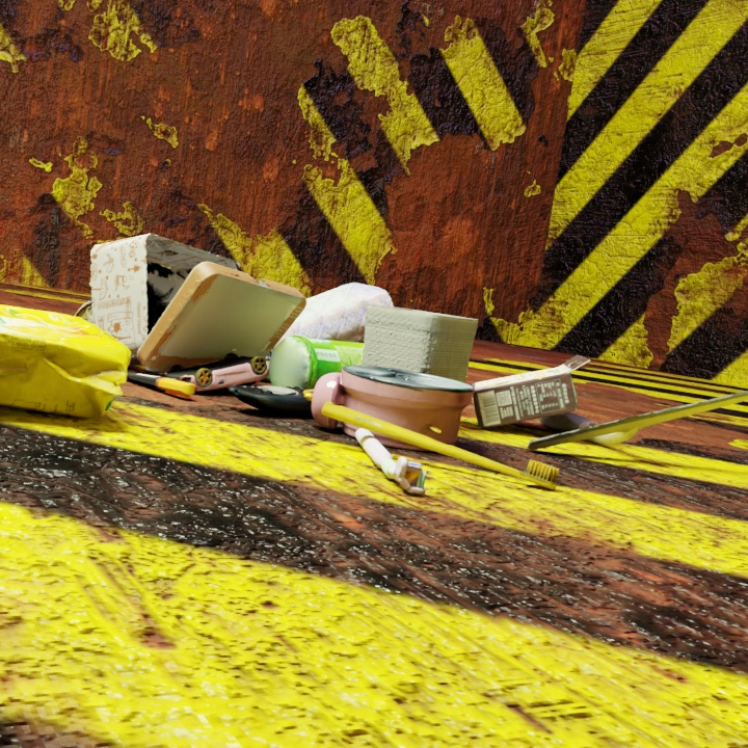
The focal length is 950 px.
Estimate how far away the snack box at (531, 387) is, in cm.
104.4
